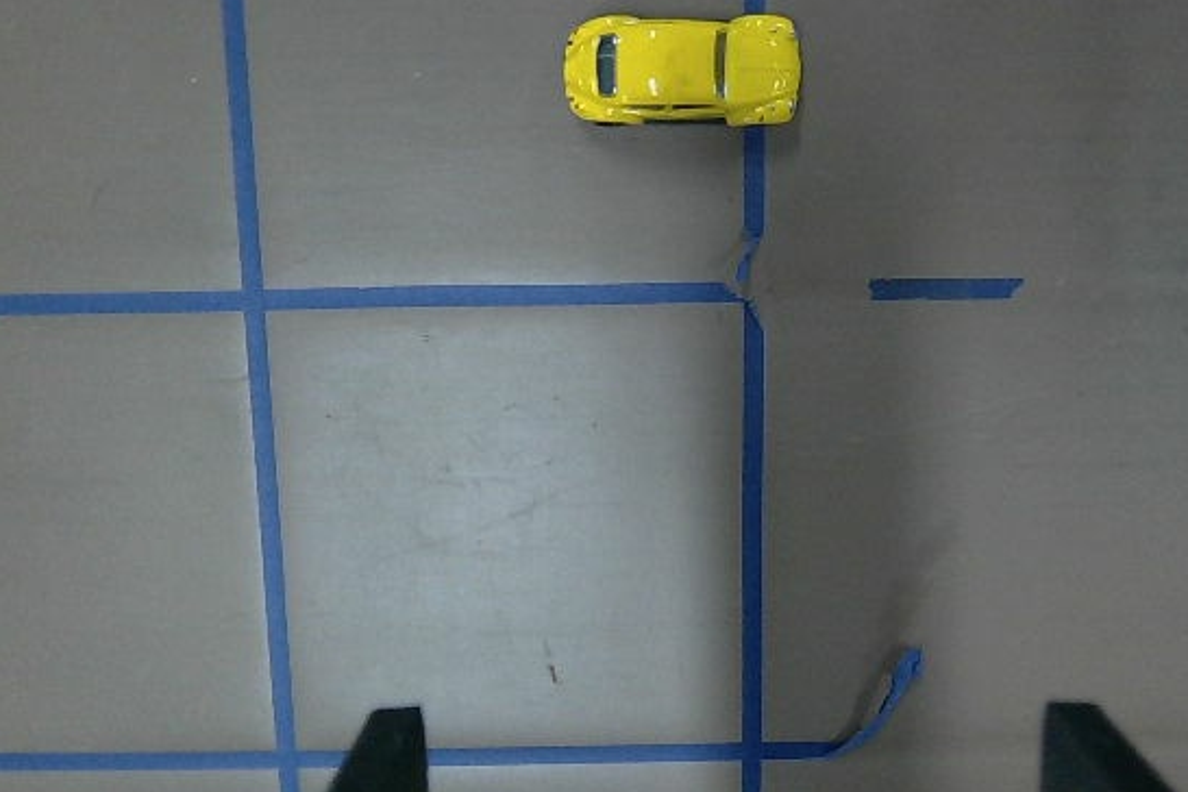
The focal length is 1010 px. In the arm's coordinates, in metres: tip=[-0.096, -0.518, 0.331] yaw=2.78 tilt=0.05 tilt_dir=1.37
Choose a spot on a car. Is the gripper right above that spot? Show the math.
Car: at (634, 70)
Spot straight below the gripper: (680, 363)
Gap right in the picture ≈ -0.020 m
Gap up in the picture ≈ 0.136 m
Picture right, in the arm's axes = (cos(yaw), sin(yaw)) = (cos(2.78), sin(2.78)) = (-0.935, 0.354)
Picture up, in the arm's axes = (-sin(yaw), cos(yaw)) = (-0.354, -0.935)
Move = gap right × picture right + gap up × picture up = -0.020 × (-0.935, 0.354) + 0.136 × (-0.354, -0.935) = (-0.029, -0.134) m
Target = tip + move = (-0.096, -0.518) + (-0.029, -0.134) = (-0.125, -0.652) m
Distance to move = √((-0.029)² + (-0.134)²) = 0.137 m
Lined up (within 0.02 m)? 0.137 ≥ 0.02, so no
